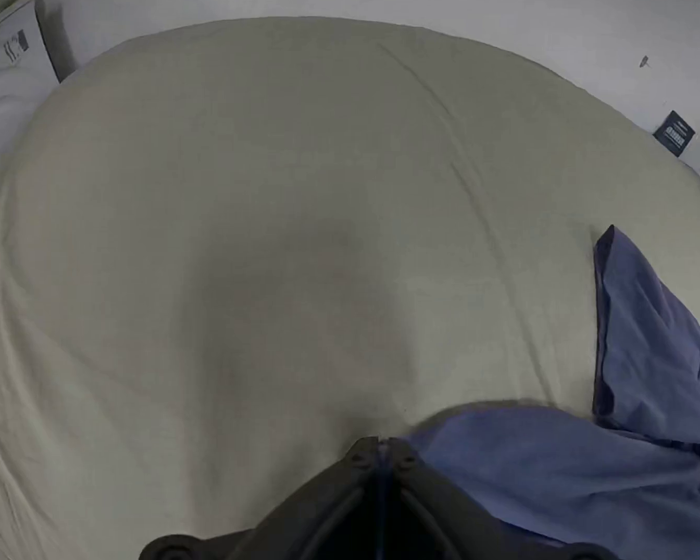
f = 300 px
> Please report the distance between the lens and the spot at pixel (266,442).
[1] 0.241 m
[2] 0.132 m
[2]
> Is distance camera to the spot at pixel (140,263) smaller than 0.08 m?
[1] No
[2] Yes
[1]
> From the camera's point of view, is the spot at pixel (224,182) more than 0.1 m away?
[1] Yes
[2] No
[1]
